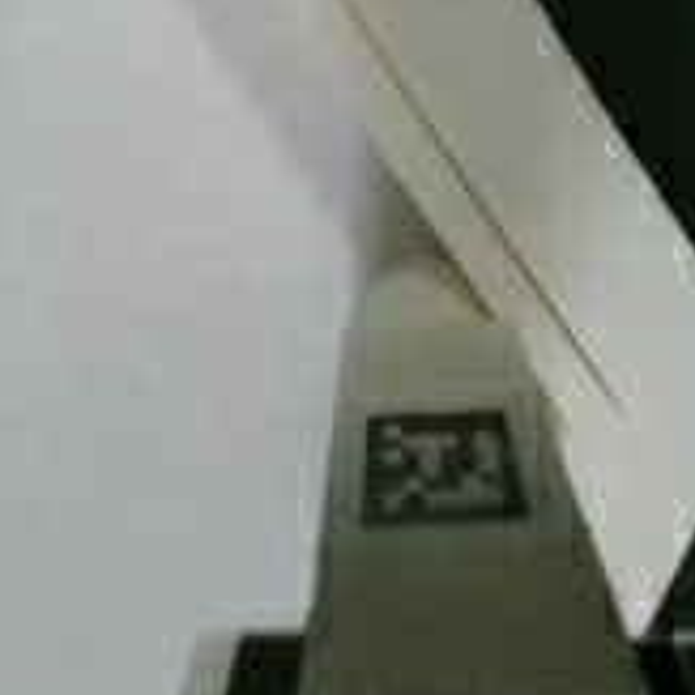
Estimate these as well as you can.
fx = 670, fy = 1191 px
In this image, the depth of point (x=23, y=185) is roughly 144 millimeters.
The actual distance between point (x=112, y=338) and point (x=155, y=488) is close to 20 millimeters.
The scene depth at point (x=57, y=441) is 153 millimeters.
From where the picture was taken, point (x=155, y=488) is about 153 millimeters away.
